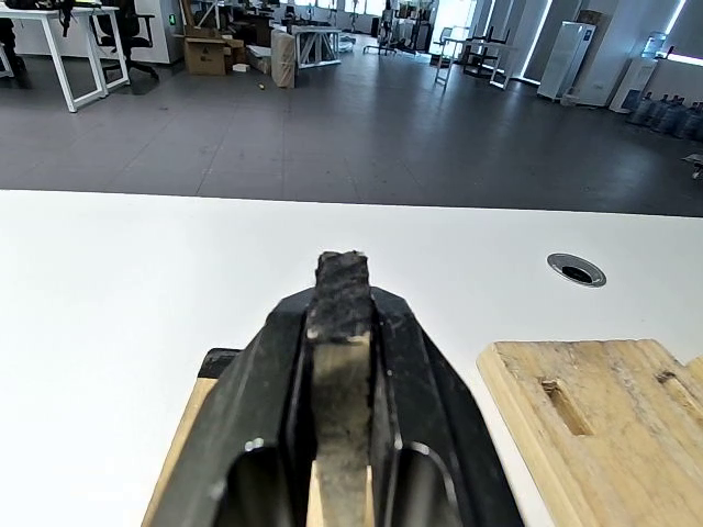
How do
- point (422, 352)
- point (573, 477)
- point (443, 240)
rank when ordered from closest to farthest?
point (422, 352)
point (573, 477)
point (443, 240)

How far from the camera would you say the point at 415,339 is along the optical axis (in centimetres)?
6.9

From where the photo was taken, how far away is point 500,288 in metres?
0.32

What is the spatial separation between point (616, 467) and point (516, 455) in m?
0.05

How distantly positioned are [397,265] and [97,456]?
26.3cm

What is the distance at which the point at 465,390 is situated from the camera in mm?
63

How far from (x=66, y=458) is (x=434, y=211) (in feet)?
1.34

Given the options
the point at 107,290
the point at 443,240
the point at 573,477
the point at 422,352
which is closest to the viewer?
the point at 422,352

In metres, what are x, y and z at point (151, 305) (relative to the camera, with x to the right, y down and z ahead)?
(-0.155, 0.019, 0.256)

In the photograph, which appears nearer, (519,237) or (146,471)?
(146,471)

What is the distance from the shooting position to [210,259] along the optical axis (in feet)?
1.01

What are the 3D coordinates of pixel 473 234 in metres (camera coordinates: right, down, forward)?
(0.145, -0.056, 0.398)

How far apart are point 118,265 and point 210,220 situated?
99mm

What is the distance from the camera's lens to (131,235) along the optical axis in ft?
1.05

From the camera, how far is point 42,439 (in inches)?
6.89

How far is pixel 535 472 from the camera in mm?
177

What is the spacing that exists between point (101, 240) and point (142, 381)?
17.5 cm

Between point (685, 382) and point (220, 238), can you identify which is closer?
point (685, 382)

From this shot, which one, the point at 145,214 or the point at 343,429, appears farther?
the point at 145,214

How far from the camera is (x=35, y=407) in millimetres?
187

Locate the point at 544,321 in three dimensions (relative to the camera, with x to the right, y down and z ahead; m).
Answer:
(0.168, 0.036, 0.293)

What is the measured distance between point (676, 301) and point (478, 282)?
0.21 m

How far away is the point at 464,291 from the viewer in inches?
12.31
